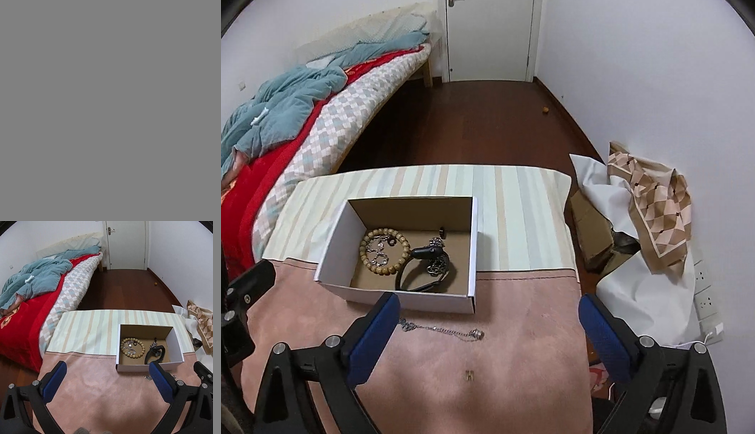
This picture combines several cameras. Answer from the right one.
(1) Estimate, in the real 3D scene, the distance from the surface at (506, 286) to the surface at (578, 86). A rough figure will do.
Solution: ~135cm
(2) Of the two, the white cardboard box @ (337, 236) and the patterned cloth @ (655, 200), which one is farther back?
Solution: the patterned cloth
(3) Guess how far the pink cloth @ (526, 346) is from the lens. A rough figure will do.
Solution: ~21cm
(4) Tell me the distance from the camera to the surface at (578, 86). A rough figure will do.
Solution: ~111cm
